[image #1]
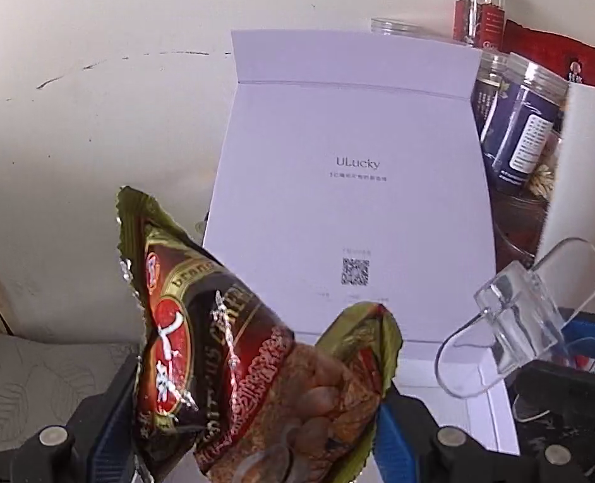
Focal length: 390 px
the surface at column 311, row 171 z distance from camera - 30 cm
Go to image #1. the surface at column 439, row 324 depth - 25 cm
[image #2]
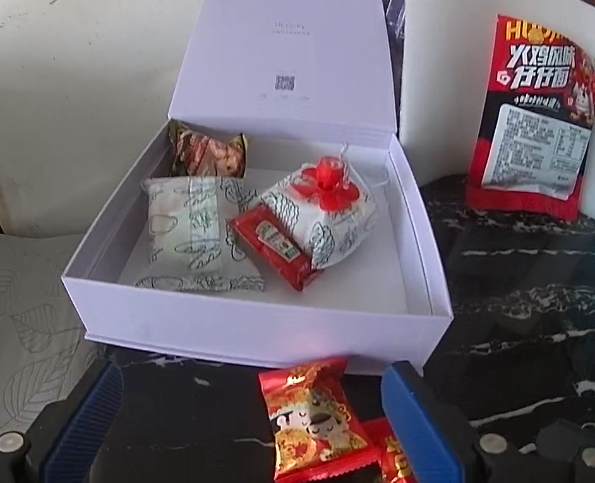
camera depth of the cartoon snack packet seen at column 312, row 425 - 18 cm
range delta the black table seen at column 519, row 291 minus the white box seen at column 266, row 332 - 9 cm
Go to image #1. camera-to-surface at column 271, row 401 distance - 8 cm
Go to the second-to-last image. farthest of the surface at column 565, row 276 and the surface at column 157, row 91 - The surface at column 157, row 91
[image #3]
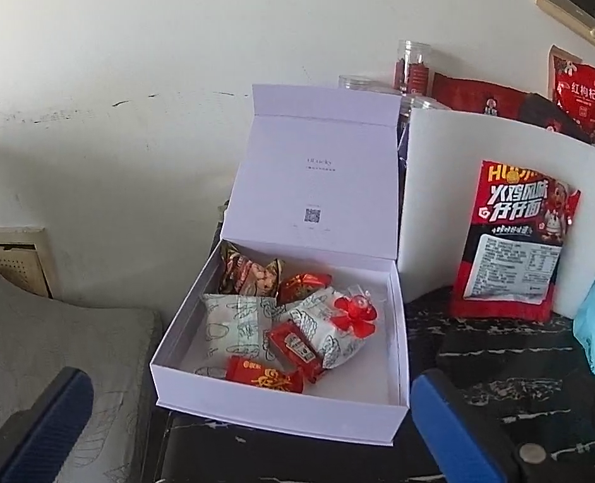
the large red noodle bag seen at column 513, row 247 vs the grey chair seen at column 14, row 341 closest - The large red noodle bag
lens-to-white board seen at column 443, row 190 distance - 42 cm
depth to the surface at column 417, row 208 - 43 cm
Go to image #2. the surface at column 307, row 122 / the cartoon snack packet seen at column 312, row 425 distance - 27 cm
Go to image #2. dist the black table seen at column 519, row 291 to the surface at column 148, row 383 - 30 cm
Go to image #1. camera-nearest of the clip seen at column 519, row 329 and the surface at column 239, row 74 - The clip seen at column 519, row 329
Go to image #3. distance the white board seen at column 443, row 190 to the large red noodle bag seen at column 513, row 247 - 12 cm
